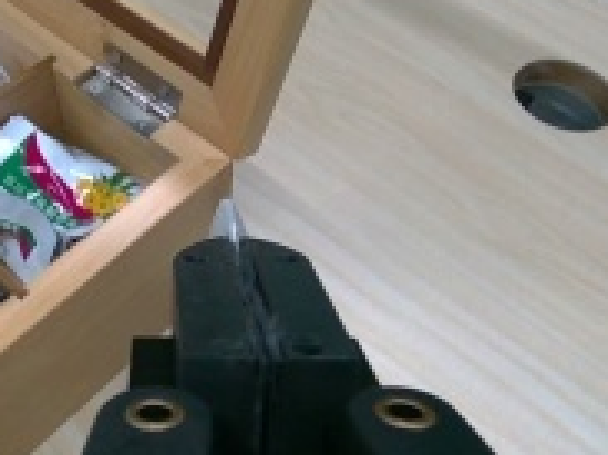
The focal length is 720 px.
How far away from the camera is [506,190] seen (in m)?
0.344

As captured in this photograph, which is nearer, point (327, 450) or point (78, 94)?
point (327, 450)

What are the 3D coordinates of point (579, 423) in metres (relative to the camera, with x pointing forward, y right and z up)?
(0.283, 0.099, -0.072)

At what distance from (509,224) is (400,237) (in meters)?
0.049

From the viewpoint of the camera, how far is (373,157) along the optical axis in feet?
1.133

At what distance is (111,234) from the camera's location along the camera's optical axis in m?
0.212

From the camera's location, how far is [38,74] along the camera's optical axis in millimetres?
250

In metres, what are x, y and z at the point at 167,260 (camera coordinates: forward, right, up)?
(0.241, -0.046, -0.011)

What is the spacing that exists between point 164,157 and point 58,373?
79mm

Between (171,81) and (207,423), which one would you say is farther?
(171,81)

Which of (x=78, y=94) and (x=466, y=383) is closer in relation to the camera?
(x=78, y=94)

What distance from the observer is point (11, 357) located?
19.3 cm

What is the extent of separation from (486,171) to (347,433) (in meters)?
0.290

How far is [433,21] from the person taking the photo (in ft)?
1.341

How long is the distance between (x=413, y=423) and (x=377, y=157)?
0.277m

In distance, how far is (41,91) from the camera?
0.833 feet

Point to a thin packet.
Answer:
(230, 220)

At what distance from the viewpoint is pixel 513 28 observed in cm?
41.2
